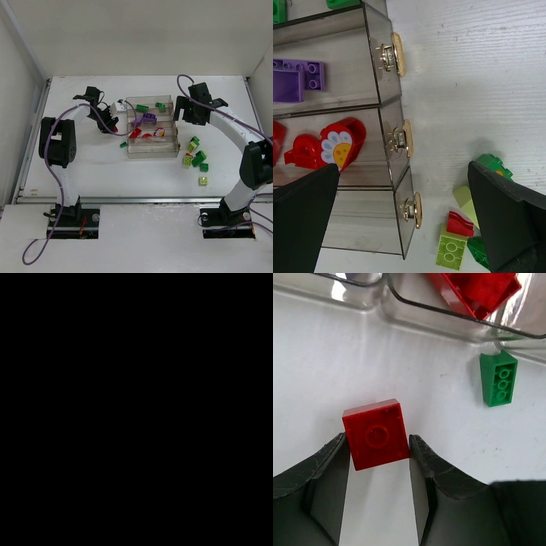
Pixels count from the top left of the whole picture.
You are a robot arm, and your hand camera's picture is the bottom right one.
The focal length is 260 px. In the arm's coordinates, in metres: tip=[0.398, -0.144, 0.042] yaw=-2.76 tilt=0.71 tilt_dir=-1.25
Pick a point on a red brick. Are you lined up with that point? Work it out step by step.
Red brick: at (375, 433)
Spot straight below the gripper: (378, 439)
Error right in the picture ≈ -0.001 m
Error up in the picture ≈ 0.007 m
Picture right, in the arm's axes = (cos(yaw), sin(yaw)) = (cos(-2.76), sin(-2.76)) = (-0.928, -0.372)
Picture up, in the arm's axes = (-sin(yaw), cos(yaw)) = (0.372, -0.928)
Move = error right × picture right + error up × picture up = -0.001 × (-0.928, -0.372) + 0.007 × (0.372, -0.928) = (0.004, -0.006) m
Target = tip + move = (0.398, -0.144) + (0.004, -0.006) = (0.402, -0.150) m
Distance to move = √(0.004² + (-0.006)²) = 0.007 m
Lined up (within 0.02 m)? 0.007 < 0.02, so yes
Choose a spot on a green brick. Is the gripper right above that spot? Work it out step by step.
Green brick: at (499, 379)
Spot straight below the gripper: (378, 439)
Error right in the picture ≈ 0.078 m
Error up in the picture ≈ 0.033 m
Picture right, in the arm's axes = (cos(yaw), sin(yaw)) = (cos(-2.76), sin(-2.76)) = (-0.928, -0.372)
Picture up, in the arm's axes = (-sin(yaw), cos(yaw)) = (0.372, -0.928)
Move = error right × picture right + error up × picture up = 0.078 × (-0.928, -0.372) + 0.033 × (0.372, -0.928) = (-0.060, -0.060) m
Target = tip + move = (0.398, -0.144) + (-0.060, -0.060) = (0.338, -0.204) m
Distance to move = √((-0.060)² + (-0.060)²) = 0.085 m
Lined up (within 0.02 m)? 0.085 ≥ 0.02, so no
